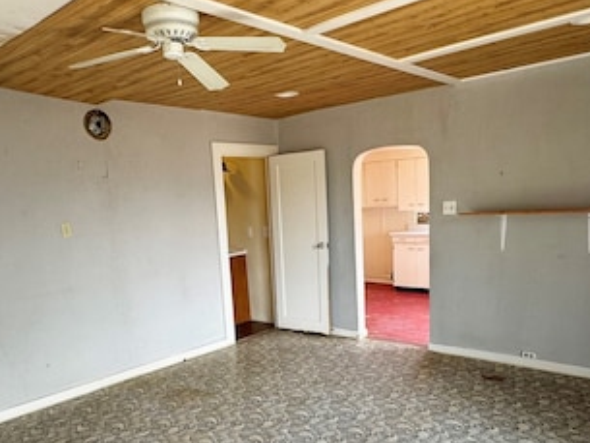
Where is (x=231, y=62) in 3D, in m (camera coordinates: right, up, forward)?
(-0.41, 0.96, 3.34)

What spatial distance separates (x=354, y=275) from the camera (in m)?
5.25

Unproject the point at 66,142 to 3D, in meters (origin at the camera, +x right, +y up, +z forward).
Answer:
(-1.82, 0.59, 4.06)

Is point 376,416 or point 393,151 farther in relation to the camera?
point 393,151

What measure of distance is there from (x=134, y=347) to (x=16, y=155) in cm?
185

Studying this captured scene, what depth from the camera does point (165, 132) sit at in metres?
4.77

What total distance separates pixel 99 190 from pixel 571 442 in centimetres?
389

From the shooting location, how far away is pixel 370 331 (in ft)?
18.1

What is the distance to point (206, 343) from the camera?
5006 mm

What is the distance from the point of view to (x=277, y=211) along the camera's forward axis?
5696 mm

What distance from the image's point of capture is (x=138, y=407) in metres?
3.65

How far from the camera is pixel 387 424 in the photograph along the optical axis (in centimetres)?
314

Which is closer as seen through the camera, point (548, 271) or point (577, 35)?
point (577, 35)

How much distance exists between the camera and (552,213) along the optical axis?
153 inches

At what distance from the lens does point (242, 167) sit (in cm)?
629

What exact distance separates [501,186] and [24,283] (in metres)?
3.88

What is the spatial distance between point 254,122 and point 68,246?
246 cm

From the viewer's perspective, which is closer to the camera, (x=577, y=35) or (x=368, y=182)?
(x=577, y=35)

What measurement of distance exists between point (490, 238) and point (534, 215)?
41cm

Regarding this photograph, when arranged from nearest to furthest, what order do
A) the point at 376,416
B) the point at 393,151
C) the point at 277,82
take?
the point at 376,416 → the point at 277,82 → the point at 393,151

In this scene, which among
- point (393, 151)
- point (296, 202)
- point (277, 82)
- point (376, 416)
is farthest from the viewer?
point (393, 151)

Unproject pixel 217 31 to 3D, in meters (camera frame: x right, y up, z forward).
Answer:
(-0.40, 0.94, 2.74)

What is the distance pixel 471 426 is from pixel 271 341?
266cm
